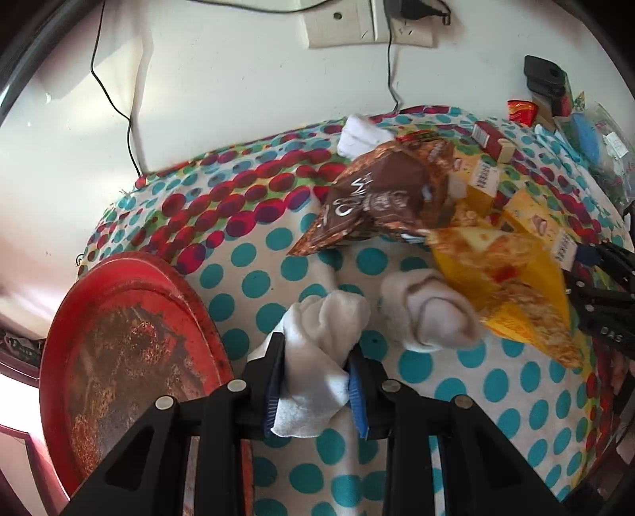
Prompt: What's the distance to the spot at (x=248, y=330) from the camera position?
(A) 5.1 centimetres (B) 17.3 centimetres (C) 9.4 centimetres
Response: (B)

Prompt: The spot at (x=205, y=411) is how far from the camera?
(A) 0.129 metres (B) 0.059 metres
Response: (B)

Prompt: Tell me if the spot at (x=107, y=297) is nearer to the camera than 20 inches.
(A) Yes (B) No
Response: (A)

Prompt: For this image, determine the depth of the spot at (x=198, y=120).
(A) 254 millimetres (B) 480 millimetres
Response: (A)

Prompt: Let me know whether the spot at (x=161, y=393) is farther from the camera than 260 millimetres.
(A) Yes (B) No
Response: (B)

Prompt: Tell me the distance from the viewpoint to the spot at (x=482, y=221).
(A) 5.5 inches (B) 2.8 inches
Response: (A)

